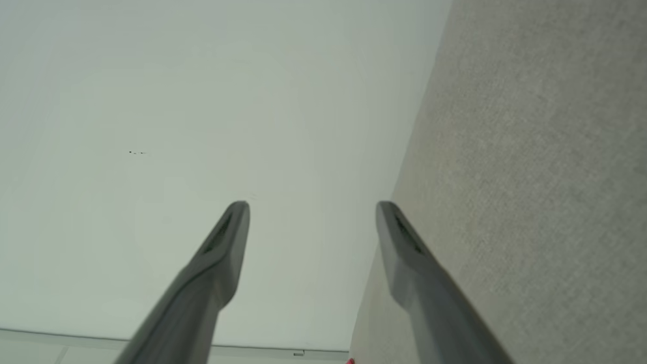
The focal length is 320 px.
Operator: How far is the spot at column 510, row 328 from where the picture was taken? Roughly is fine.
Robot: about 20 centimetres
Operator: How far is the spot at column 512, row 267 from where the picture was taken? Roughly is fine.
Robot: about 20 centimetres
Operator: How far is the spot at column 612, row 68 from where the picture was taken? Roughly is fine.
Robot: about 15 centimetres
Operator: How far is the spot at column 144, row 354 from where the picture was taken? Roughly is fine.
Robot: about 6 centimetres
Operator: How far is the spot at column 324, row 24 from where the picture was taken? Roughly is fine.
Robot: about 53 centimetres
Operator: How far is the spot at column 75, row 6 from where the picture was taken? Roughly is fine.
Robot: about 52 centimetres
